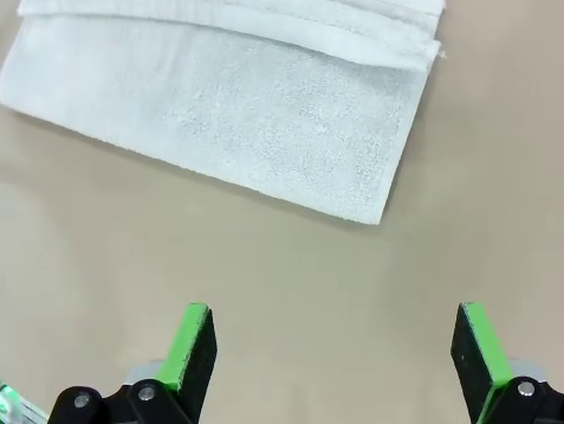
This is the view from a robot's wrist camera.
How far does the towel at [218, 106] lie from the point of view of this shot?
In this image, the depth of the towel at [218, 106] is roughly 0.297 metres.
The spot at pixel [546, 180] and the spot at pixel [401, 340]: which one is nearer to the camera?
Of the spot at pixel [546, 180] and the spot at pixel [401, 340], the shallower in depth is the spot at pixel [546, 180].
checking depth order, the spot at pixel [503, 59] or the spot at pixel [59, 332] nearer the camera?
Of the spot at pixel [503, 59] and the spot at pixel [59, 332], the one in front from the camera's view is the spot at pixel [503, 59].
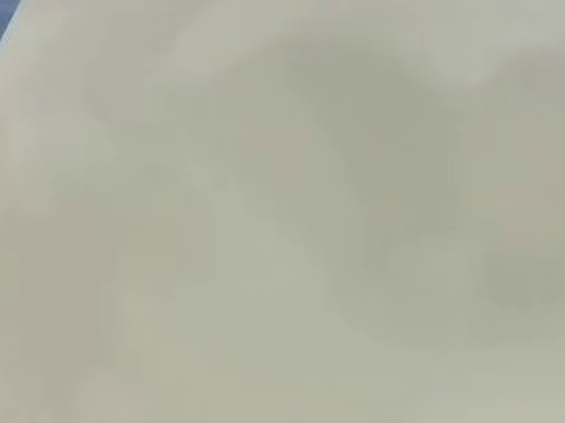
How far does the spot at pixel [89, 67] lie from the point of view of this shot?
In this image, the depth of the spot at pixel [89, 67] is roughly 0.592 metres.
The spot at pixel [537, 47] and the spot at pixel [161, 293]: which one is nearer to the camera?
Of the spot at pixel [537, 47] and the spot at pixel [161, 293], the shallower in depth is the spot at pixel [161, 293].
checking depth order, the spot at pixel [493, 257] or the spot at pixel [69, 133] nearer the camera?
Of the spot at pixel [493, 257] and the spot at pixel [69, 133], the one in front from the camera's view is the spot at pixel [493, 257].
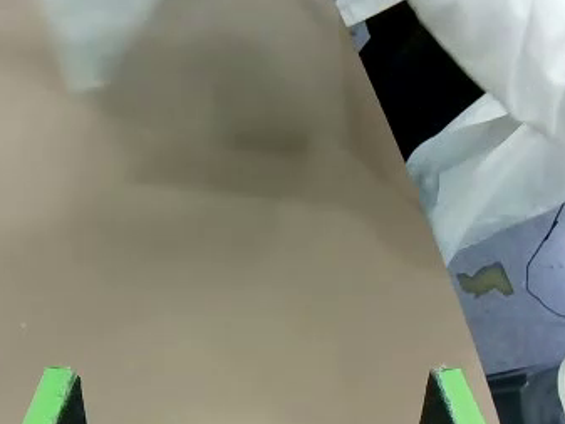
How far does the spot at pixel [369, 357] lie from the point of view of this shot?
In this image, the depth of the spot at pixel [369, 357] is roughly 0.653 metres.
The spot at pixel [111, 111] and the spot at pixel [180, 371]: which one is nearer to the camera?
Of the spot at pixel [111, 111] and the spot at pixel [180, 371], the shallower in depth is the spot at pixel [180, 371].
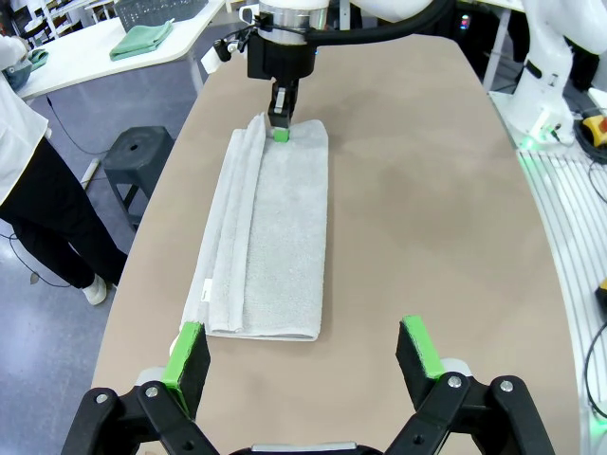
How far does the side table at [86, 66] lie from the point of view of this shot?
In this image, the depth of the side table at [86, 66] is roughly 0.866 metres.
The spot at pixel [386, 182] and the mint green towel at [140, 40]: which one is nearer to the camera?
Of the spot at pixel [386, 182] and the mint green towel at [140, 40], the shallower in depth is the spot at pixel [386, 182].
